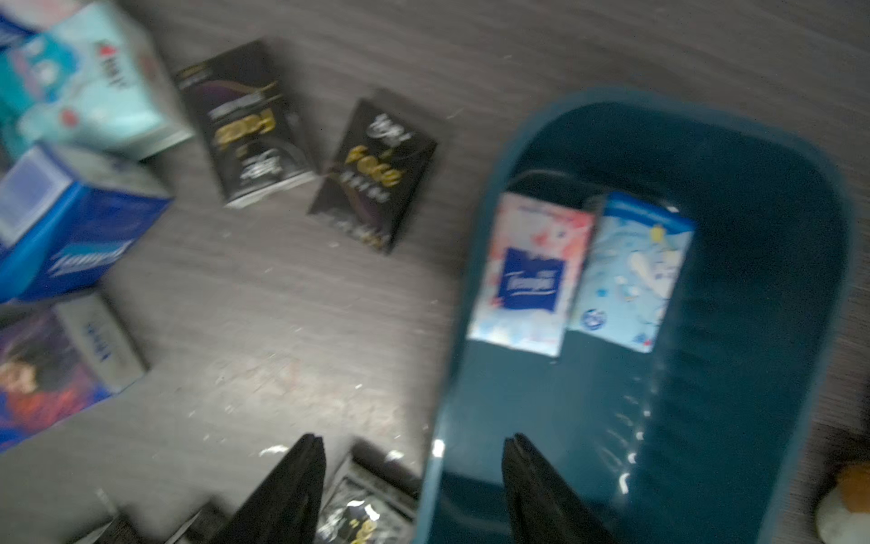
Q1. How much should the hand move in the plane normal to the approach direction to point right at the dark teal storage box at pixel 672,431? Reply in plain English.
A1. To line the gripper up with the dark teal storage box at pixel 672,431 in its own frame, it should move 0.150 metres to the right and 0.073 metres down.

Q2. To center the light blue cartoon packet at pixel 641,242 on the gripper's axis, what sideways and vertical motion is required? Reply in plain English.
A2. Approximately 0.112 metres to the right and 0.031 metres up.

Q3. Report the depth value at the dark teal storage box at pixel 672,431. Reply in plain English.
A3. 0.183 metres.

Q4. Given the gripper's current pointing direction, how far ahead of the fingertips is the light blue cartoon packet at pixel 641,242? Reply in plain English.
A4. That'd be 0.084 metres.

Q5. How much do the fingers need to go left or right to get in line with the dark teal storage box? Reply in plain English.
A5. Approximately 0.150 metres to the right.

